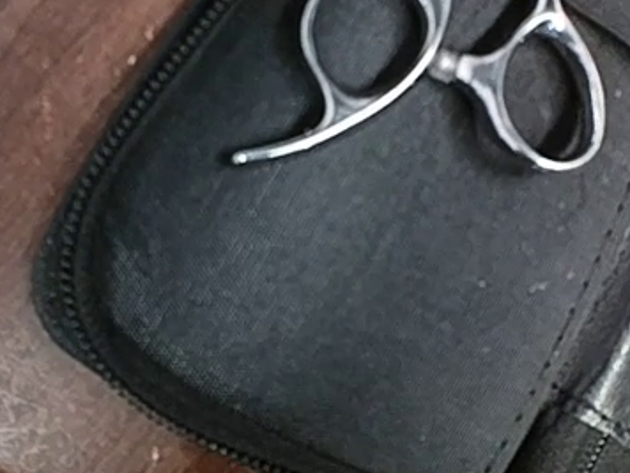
| the spot at <223, 470> depth | 10.0 cm |
| the spot at <445, 399> distance from viewpoint | 9.8 cm |
| depth of the spot at <411, 344> | 9.8 cm |
| the spot at <85, 9> camera depth | 9.6 cm |
| the spot at <215, 438> camera depth | 9.2 cm |
| the spot at <225, 468> depth value | 10.0 cm |
| the spot at <234, 445> depth estimate | 9.2 cm |
